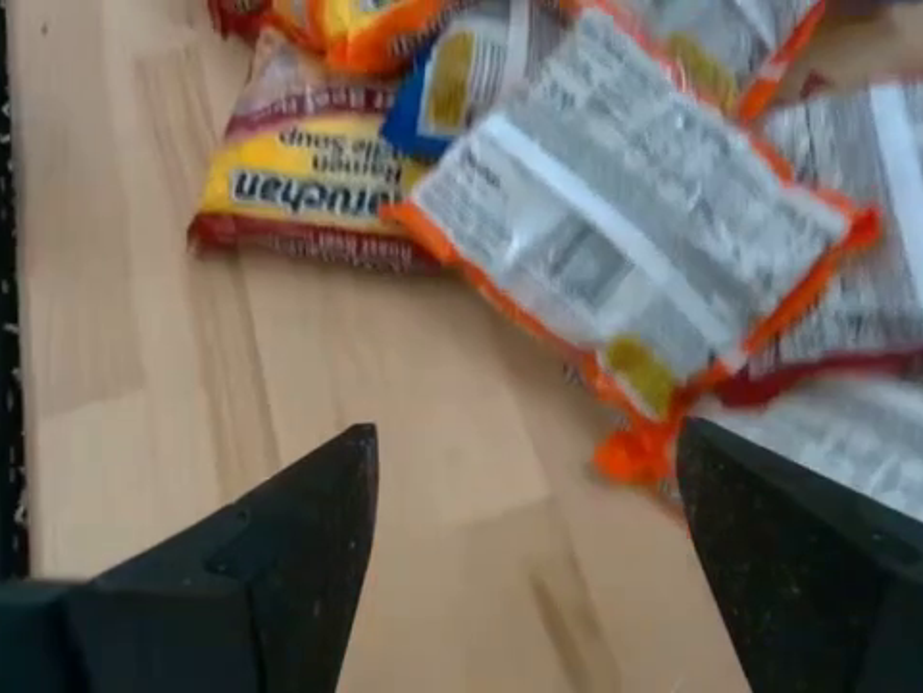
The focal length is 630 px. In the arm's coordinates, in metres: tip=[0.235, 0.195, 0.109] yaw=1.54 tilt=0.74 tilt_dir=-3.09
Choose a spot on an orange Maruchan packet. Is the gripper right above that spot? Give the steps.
Orange Maruchan packet: pixel (622, 218)
Spot straight below the gripper: (523, 527)
Offset right in the image ≈ 0.034 m
Offset up in the image ≈ 0.092 m
Image right, in the arm's axes = (cos(yaw), sin(yaw)) = (cos(1.54), sin(1.54)) = (0.031, 1.000)
Image up, in the arm's axes = (-sin(yaw), cos(yaw)) = (-1.000, 0.031)
Move = offset right × image right + offset up × image up = 0.034 × (0.031, 1.000) + 0.092 × (-1.000, 0.031) = (-0.091, 0.037) m
New position = tip + move = (0.235, 0.195) + (-0.091, 0.037) = (0.144, 0.232) m
Length of the move = √((-0.091)² + 0.037²) = 0.098 m
Lined up (within 0.02 m)? 0.098 ≥ 0.02, so no
